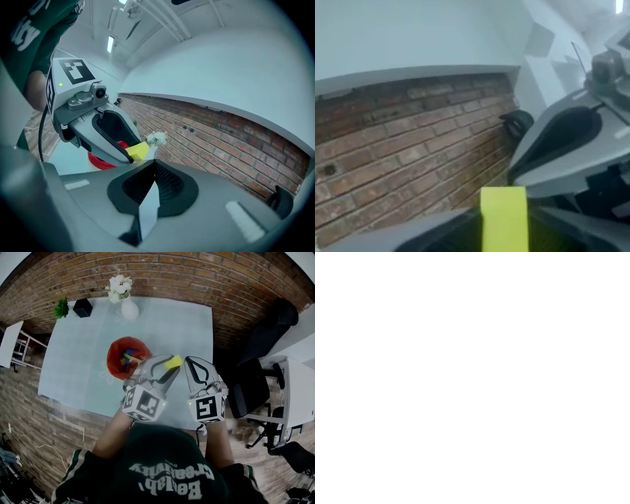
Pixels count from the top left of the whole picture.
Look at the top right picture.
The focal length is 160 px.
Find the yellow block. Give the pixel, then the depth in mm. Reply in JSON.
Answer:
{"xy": [503, 235], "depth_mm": 91}

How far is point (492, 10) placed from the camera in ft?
3.294

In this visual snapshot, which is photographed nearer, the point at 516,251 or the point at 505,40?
the point at 516,251

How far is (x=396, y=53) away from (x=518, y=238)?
62.0cm

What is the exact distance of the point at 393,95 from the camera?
62.0cm

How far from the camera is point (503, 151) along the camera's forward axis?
0.890m

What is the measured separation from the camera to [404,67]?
53.6 cm

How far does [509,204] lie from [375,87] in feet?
2.175

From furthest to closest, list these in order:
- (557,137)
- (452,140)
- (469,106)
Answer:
(469,106), (452,140), (557,137)

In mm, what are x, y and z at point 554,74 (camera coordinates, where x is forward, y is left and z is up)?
(1183, -663, 433)

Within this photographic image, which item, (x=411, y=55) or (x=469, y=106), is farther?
(x=469, y=106)

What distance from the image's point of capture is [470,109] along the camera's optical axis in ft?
2.728

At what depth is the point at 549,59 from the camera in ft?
3.954

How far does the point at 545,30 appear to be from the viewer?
0.953 meters

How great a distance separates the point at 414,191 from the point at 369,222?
187mm

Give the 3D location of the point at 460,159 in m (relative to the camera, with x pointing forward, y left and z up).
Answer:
(0.718, 0.054, -0.151)

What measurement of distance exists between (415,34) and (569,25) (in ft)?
13.444

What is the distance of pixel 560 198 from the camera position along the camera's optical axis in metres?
0.567
